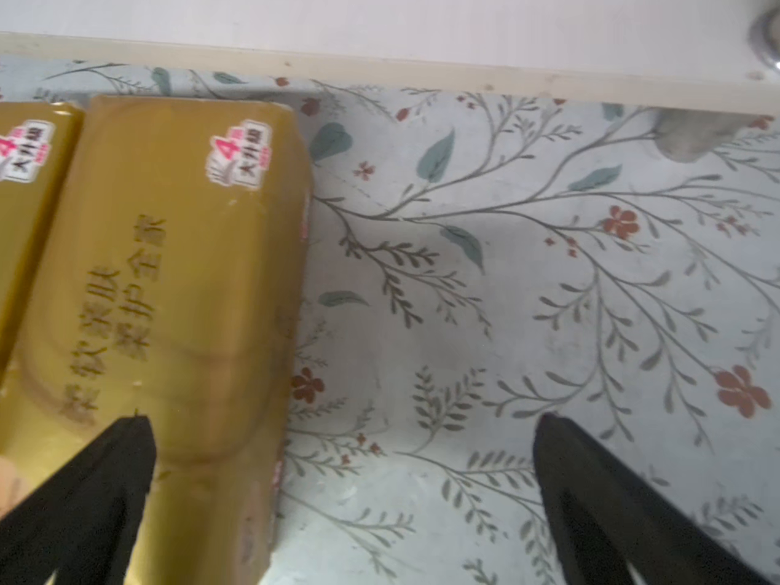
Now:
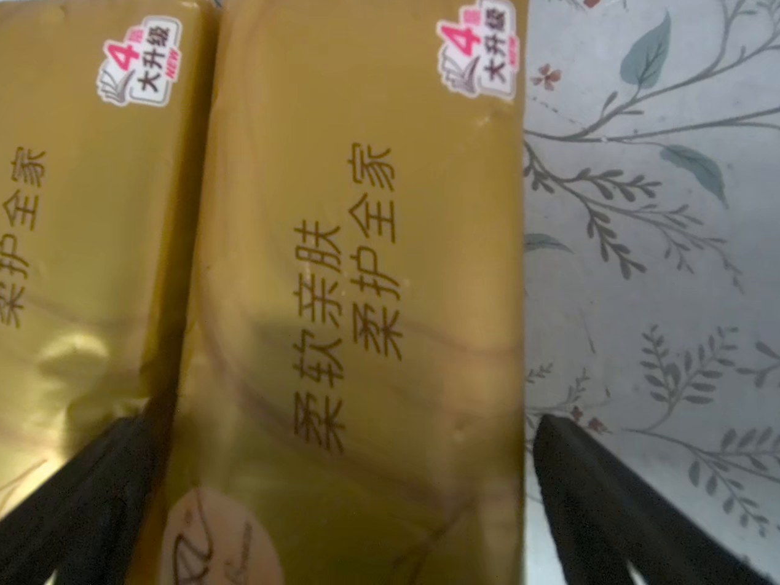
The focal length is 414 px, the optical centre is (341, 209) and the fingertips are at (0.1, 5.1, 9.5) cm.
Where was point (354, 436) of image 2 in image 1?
[104, 415]
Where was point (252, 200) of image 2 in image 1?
[67, 250]
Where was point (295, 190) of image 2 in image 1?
[94, 245]
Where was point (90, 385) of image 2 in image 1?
out of view
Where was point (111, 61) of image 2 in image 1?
out of view
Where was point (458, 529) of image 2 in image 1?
[168, 482]
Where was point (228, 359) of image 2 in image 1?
[30, 363]
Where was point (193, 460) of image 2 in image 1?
out of view
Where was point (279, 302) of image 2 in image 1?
[67, 321]
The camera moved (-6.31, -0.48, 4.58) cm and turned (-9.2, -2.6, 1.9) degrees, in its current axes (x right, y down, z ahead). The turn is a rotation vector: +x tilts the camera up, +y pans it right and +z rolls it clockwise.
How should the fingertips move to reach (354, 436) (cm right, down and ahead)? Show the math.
In image 1: (104, 415)
Lens distortion: small
With the camera's turn undone = (104, 415) rotated by (9.2, 2.6, -1.9) degrees = (147, 341)
Disparity in x = 147 − 354 = -207 px
Pixels from centre = 147 − 341 = -194 px
Depth = (focal length × move right − pixels from centre × move ahead) ÷ disparity = (414 × (-6.31) − (-194) × 4.58) ÷ (-207) = (-2612.34 − (-888.52)) ÷ (-207) = -1723.82 ÷ (-207) = 8.3 cm
Right of the camera ≈ 0.3 cm
Down from the camera ≈ 4.3 cm
Offset = (right, down, depth) − fingertips = (0.3, 4.3, 8.3) − (0.1, 5.1, 9.5) = (0.2, -0.8, -1.2) cm
Between the fingers? maybe
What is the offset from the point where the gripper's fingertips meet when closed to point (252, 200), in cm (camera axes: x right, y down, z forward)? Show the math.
In image 1: (67, 250)
Lens distortion: small
With the camera's turn undone = (67, 250) rotated by (9.2, 2.6, -1.9) degrees = (95, 192)
Disparity in x = 95 − 252 = -157 px
Pixels from centre = 95 − 341 = -246 px
Depth = (focal length × move right − pixels from centre × move ahead) ÷ disparity = (414 × (-6.31) − (-246) × 4.58) ÷ (-157) = (-2612.34 − (-1126.68)) ÷ (-157) = -1485.66 ÷ (-157) = 9.5 cm
Right of the camera = (x − centre x) × depth ÷ focal length = (252 − 341) × 9.5 ÷ 414 = -2.0 cm
Down from the camera = (y − centre y) × depth ÷ focal length = (200 − 209) × 9.5 ÷ 414 = -0.2 cm
Offset = (right, down, depth) − fingertips = (-2.0, -0.2, 9.5) − (0.1, 5.1, 9.5) = (-2.1, -5.3, 0.0) cm
Between the fingers? no
